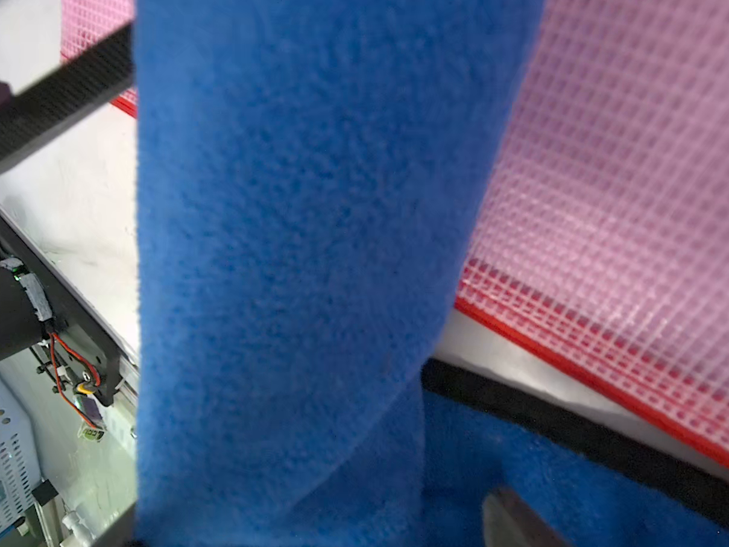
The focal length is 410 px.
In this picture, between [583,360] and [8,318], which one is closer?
[583,360]

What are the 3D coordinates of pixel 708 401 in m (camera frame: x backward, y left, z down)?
(-0.103, -0.079, 0.028)

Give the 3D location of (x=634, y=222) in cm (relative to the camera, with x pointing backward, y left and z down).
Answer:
(-9.8, -5.9, -1.0)

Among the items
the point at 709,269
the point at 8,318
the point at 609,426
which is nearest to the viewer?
the point at 709,269

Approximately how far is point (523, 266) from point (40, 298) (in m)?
0.35

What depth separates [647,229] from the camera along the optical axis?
9.7 centimetres

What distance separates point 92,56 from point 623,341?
145 mm

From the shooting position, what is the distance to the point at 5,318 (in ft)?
0.91

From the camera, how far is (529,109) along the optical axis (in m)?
0.10

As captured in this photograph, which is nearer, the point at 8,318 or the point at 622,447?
the point at 622,447

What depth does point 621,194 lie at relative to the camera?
97mm

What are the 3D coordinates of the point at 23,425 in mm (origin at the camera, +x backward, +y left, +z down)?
(-529, 493, 205)

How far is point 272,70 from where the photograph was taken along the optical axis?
0.188ft

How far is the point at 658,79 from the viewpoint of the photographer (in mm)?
87

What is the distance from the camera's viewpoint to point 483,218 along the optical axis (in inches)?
4.48

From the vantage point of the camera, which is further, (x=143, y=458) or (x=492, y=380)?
(x=492, y=380)

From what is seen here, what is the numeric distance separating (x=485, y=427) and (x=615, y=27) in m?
0.10

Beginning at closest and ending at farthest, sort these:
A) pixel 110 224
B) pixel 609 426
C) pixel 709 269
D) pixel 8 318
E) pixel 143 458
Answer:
pixel 143 458 < pixel 709 269 < pixel 609 426 < pixel 110 224 < pixel 8 318

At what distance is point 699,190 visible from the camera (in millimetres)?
90

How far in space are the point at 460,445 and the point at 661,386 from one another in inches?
2.35

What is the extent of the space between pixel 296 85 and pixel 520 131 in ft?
0.21

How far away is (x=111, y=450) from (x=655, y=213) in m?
0.45

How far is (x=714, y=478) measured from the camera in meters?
0.11
